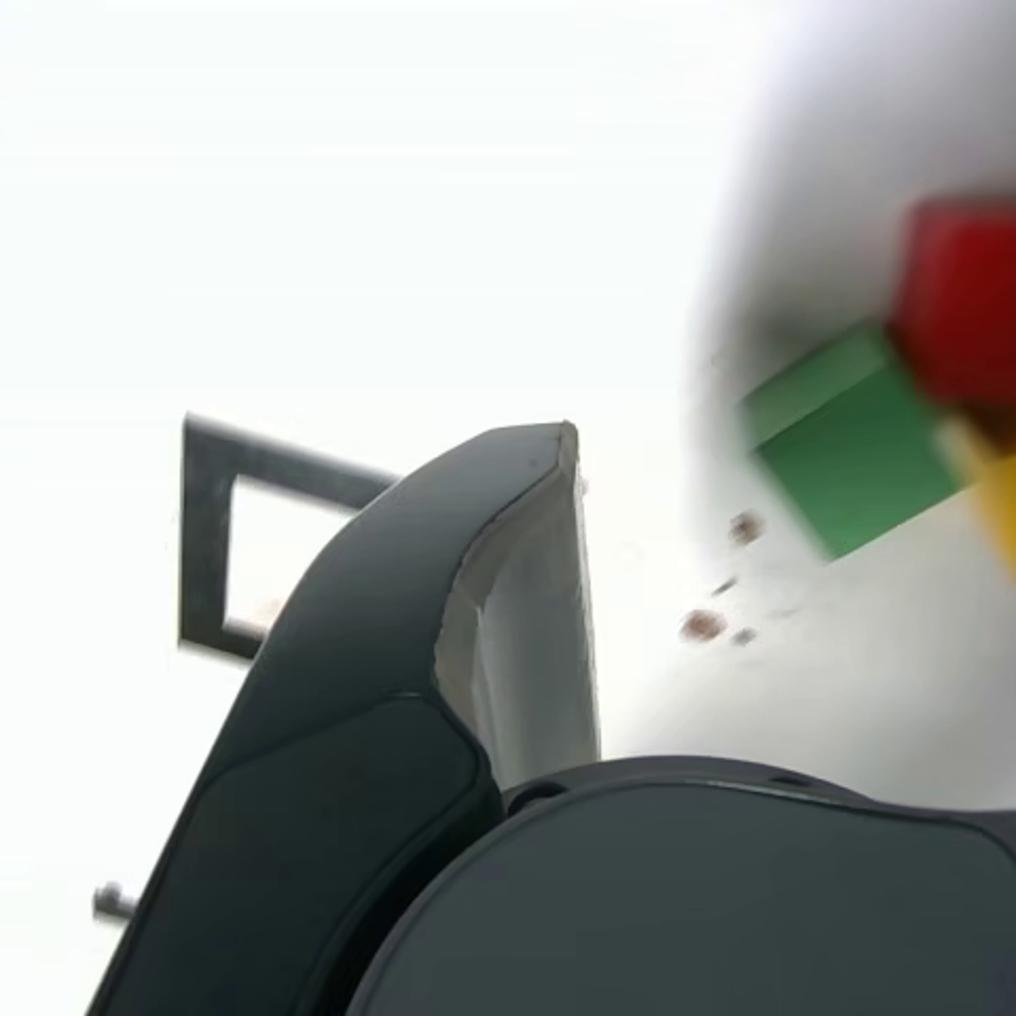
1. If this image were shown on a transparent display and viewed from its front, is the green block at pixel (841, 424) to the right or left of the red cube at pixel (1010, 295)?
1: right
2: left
2: left
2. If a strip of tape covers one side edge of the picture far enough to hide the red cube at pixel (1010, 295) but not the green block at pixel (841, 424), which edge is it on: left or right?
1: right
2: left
1: right
